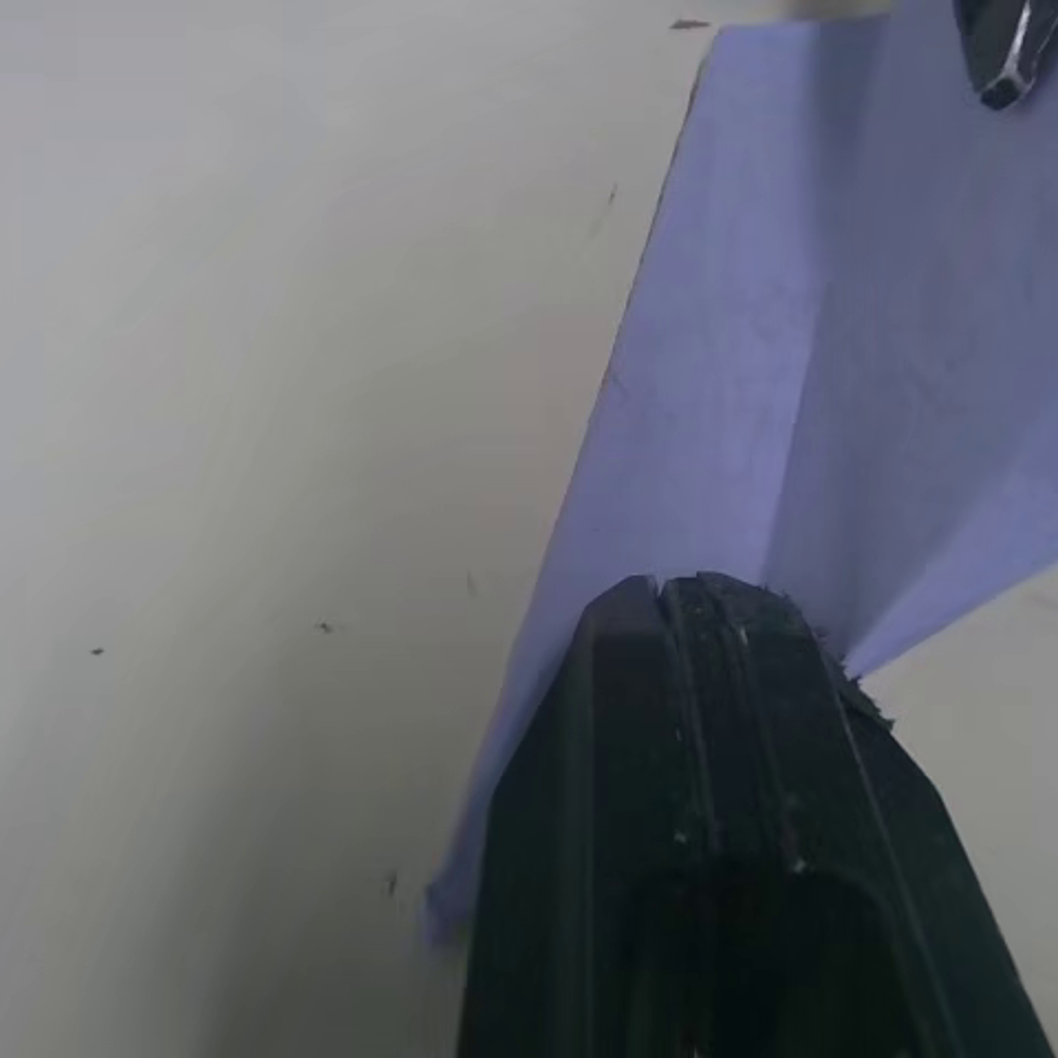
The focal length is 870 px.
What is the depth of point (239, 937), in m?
0.087
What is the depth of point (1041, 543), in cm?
9.7
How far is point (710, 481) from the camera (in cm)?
10.9
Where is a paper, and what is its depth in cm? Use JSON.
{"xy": [865, 406], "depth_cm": 10.8}
